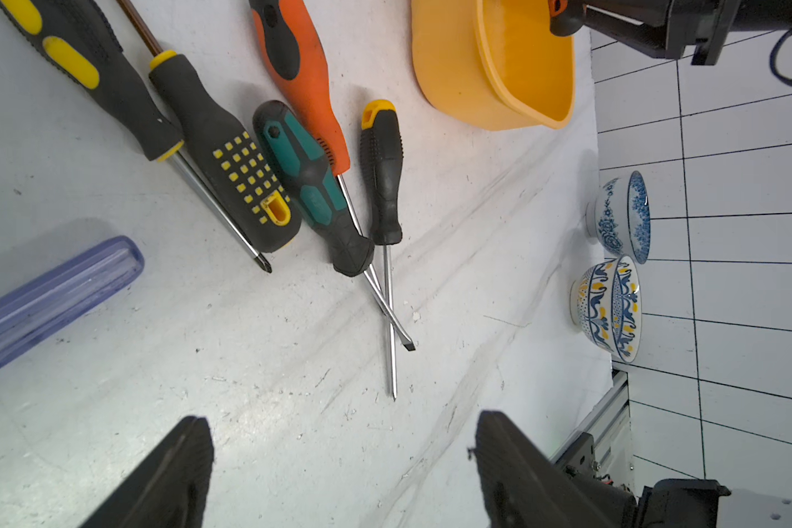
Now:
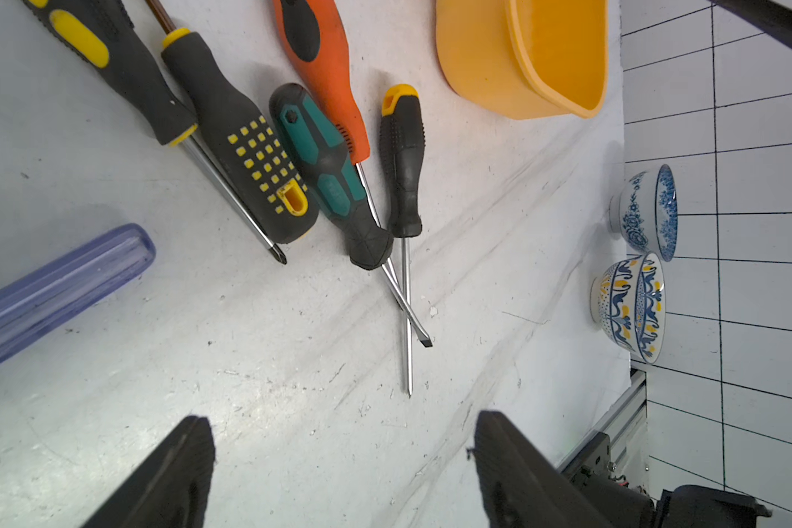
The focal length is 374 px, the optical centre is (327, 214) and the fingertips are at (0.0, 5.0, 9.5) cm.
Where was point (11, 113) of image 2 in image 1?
[5, 133]
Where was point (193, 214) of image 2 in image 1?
[180, 226]
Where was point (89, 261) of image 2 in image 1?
[80, 272]
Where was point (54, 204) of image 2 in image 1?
[46, 219]
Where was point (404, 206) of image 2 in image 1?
[385, 215]
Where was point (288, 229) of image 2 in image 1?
[272, 238]
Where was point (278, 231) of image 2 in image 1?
[263, 241]
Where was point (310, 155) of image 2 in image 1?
[292, 168]
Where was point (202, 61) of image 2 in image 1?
[188, 81]
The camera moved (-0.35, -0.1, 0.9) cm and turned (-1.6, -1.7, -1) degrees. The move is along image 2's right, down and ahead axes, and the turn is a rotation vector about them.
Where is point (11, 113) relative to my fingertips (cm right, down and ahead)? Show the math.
In image 1: (5, 133)
Lens distortion: small
Corrected for the turn = (5, 133) rotated by (1.6, 1.7, 1) degrees = (23, 119)
Parallax in x = 23 - 11 = 12 px
Pixels from centre = 23 - 327 = -304 px
Depth = (focal length * move right - pixels from centre * move ahead) / parallax = (374 * (-0.35) - (-304) * 0.9) / 12 = (-130.9 - (-273.6)) / 12 = 142.7 / 12 = 11.9 cm
Right of the camera: about -10.1 cm
Down from the camera: about -3.0 cm
From the fingertips = (right, down, depth) - fingertips = (-10.1, -3.0, 11.9) - (0.0, 5.0, 9.5) = (-10.1, -8.0, 2.4) cm
Would closing now pinch that exact spot? no
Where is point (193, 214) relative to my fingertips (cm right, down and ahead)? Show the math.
In image 1: (180, 226)
Lens distortion: small
Corrected for the turn = (180, 226) rotated by (1.6, 1.7, 1) degrees = (193, 213)
Parallax in y = 213 - 214 = -1 px, too small to triangulate
Depth by eye: about 16.5 cm
Right of the camera = (x - centre x) * depth / focal length = (193 - 327) * 16.5 / 374 = -5.9 cm
Down from the camera = (y - centre y) * depth / focal length = (214 - 214) * 16.5 / 374 = 0.0 cm
From the fingertips = (right, down, depth) - fingertips = (-5.9, 0.0, 16.5) - (0.0, 5.0, 9.5) = (-5.9, -5.0, 7.0) cm
Would closing now pinch that exact spot? no
